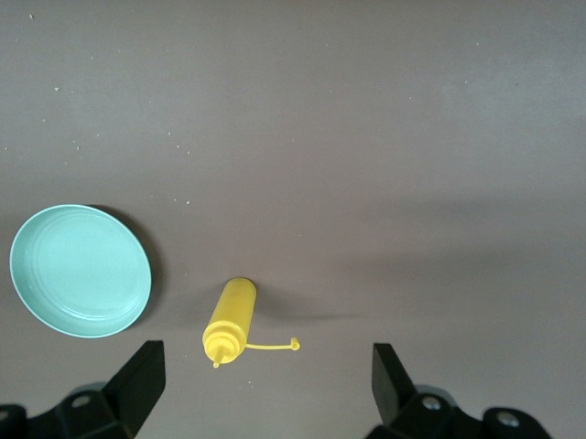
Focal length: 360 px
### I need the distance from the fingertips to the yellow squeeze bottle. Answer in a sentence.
The distance separating the yellow squeeze bottle from the fingertips is 23.0 centimeters.

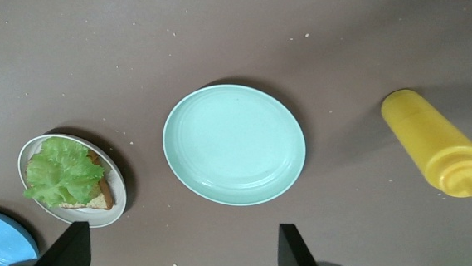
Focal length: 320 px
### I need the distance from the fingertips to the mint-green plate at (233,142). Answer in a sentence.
The distance separating the mint-green plate from the fingertips is 30.6 centimeters.

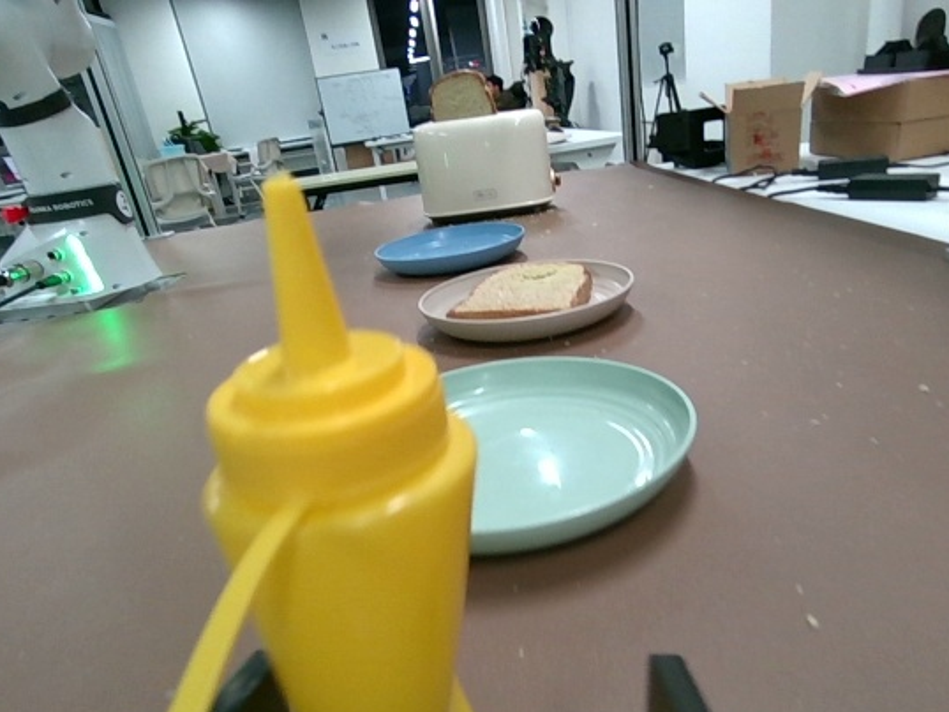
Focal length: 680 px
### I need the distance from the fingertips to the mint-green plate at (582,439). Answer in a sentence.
The distance separating the mint-green plate from the fingertips is 23.5 centimeters.

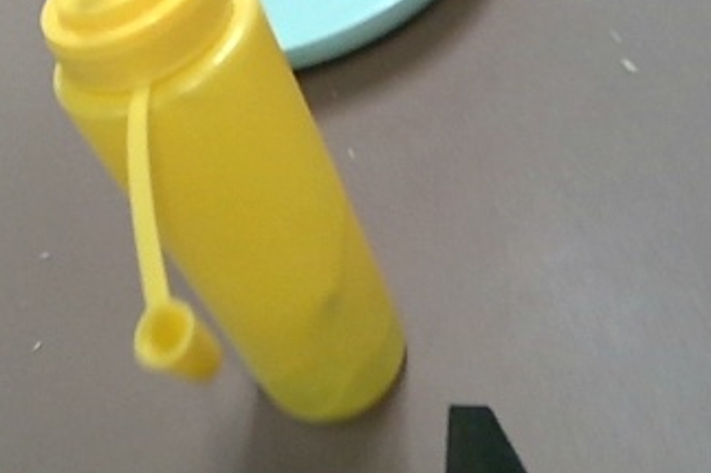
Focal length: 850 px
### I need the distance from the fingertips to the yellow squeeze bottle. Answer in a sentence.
The distance separating the yellow squeeze bottle from the fingertips is 6.6 centimeters.

